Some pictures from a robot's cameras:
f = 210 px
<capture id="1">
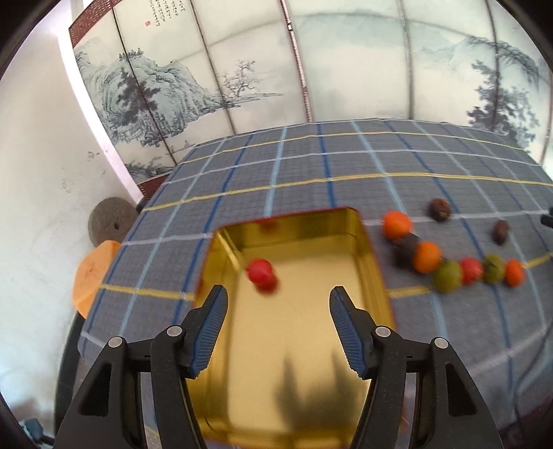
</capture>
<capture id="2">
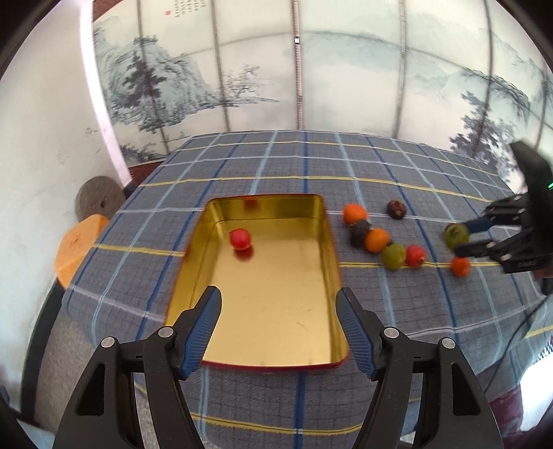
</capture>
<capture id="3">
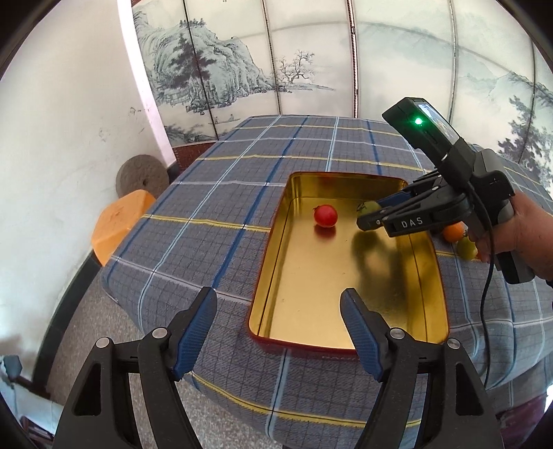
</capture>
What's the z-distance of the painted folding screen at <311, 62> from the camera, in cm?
79.9
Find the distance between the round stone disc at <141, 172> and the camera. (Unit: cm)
131.3
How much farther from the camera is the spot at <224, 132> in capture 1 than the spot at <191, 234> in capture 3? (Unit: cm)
82.6
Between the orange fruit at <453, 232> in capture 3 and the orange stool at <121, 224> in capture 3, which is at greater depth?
orange stool
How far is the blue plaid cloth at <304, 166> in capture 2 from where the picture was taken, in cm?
47.7
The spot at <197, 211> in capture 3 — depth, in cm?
35.0
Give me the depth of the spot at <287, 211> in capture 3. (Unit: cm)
29.0
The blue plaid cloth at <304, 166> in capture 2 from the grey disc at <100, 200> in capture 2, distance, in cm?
154.7
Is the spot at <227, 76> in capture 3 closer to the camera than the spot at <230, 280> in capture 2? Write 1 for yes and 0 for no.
0
